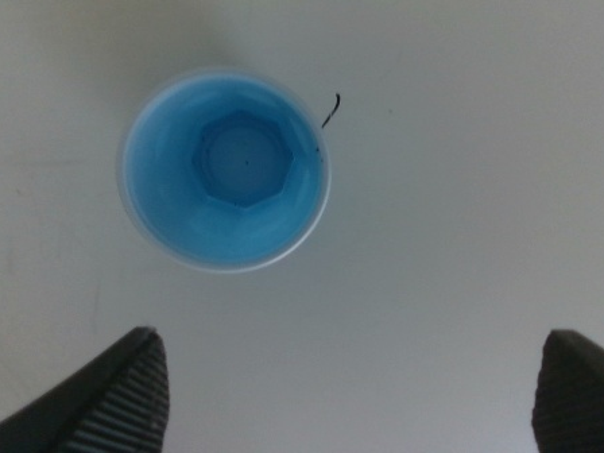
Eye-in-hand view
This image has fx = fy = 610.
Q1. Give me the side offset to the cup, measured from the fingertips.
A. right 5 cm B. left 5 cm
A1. B

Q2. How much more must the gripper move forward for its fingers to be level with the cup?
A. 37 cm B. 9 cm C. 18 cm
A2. C

